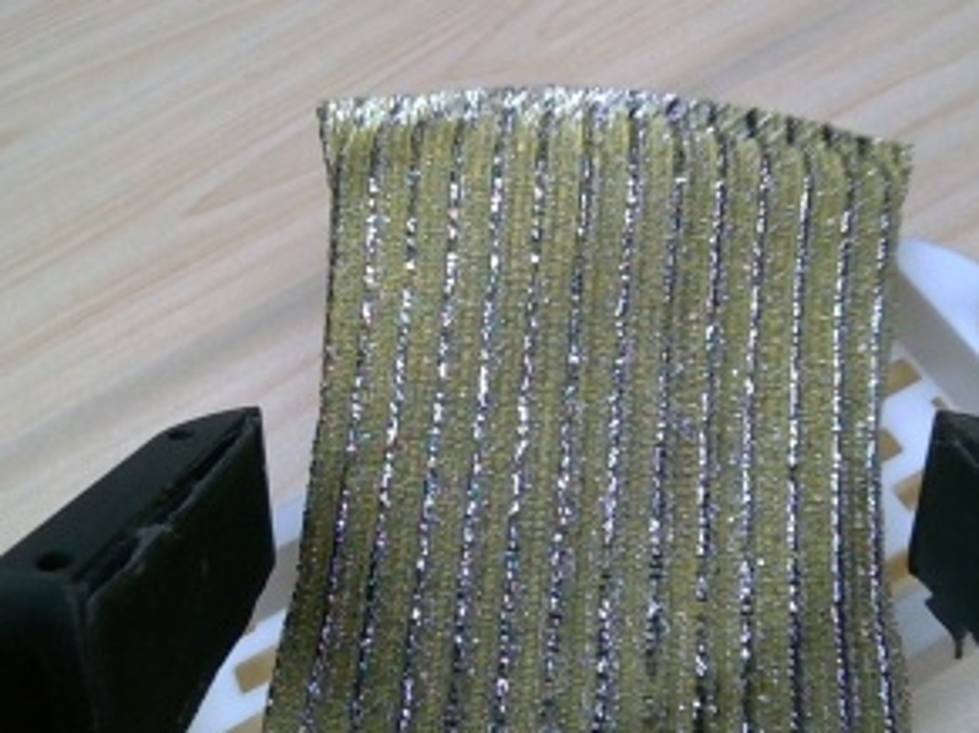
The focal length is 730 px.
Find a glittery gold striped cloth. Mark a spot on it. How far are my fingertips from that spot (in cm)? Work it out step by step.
Where the fingertips would meet: pixel (587, 452), depth ≈ 11.4 cm
Glittery gold striped cloth: pixel (590, 616), depth ≈ 8.7 cm
Forward = object depth − fingertip depth = 8.7 − 11.4 = -2.7 cm
Right of the fingertips ≈ -0.2 cm
Down from the fingertips ≈ 1.8 cm
Straight-line distance = √(forward² + right² + down²) = √((-2.7)² + (-0.2)² + 1.8²) = 3.3 cm
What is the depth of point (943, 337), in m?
0.12
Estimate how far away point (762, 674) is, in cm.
8.8
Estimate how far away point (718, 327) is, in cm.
9.2
